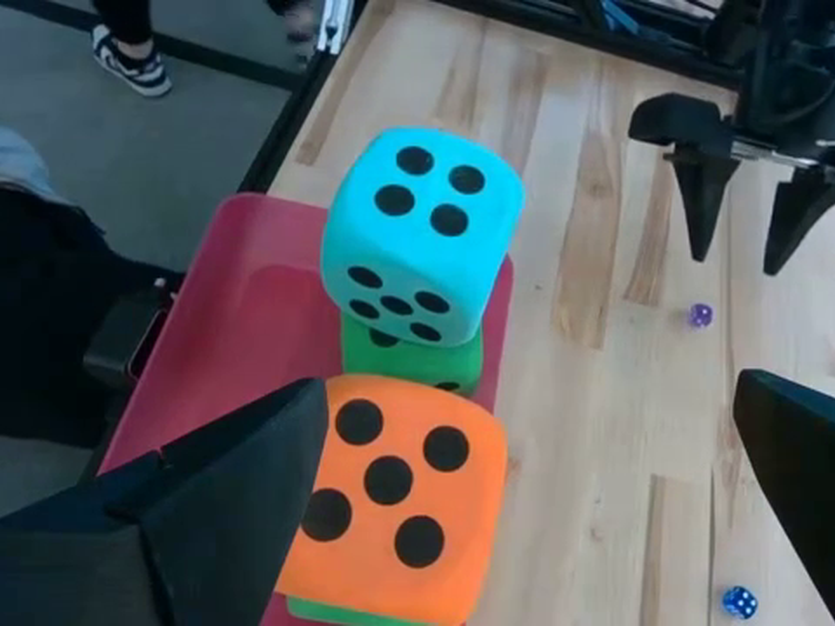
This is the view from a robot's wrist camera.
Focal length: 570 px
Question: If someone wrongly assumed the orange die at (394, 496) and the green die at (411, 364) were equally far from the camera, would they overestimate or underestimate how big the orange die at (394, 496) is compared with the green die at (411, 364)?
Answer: overestimate

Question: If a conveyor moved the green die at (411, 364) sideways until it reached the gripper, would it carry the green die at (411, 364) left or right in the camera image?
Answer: right

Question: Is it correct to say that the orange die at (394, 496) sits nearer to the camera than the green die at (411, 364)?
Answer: yes

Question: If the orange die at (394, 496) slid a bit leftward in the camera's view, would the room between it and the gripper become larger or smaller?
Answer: larger

